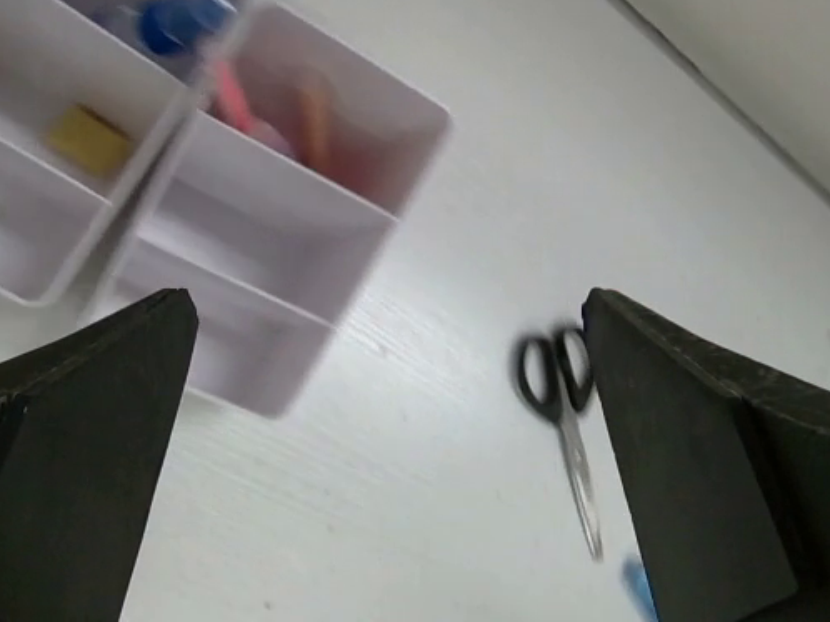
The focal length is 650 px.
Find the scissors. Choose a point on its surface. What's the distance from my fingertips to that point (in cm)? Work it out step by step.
Where the fingertips would meet: at (388, 302), depth ≈ 14.9 cm
Scissors: at (564, 396), depth ≈ 43.8 cm
Forward = object depth - fingertip depth = 43.8 - 14.9 = 28.9 cm
Right of the fingertips ≈ 10.6 cm
Down from the fingertips ≈ 9.5 cm
Distance = √(forward² + right² + down²) = √(28.9² + 10.6² + 9.5²) = 32.2 cm
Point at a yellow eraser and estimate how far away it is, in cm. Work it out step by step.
Location: (82, 137)
Edges: (76, 163), (104, 122)
Apparent size = √((104 - 76)² + (163 - 122)²) = 50 px
Actual size ≈ 2.6 cm
Distance = focal length × actual size / apparent size = 650 × 2.6 / 50 = 33.8 cm
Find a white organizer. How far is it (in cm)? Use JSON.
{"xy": [270, 242], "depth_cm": 36.5}
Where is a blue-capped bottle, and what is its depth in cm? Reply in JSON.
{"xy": [167, 29], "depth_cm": 25.7}
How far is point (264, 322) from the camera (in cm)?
35.4
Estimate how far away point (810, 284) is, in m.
0.583
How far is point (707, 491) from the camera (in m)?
0.090
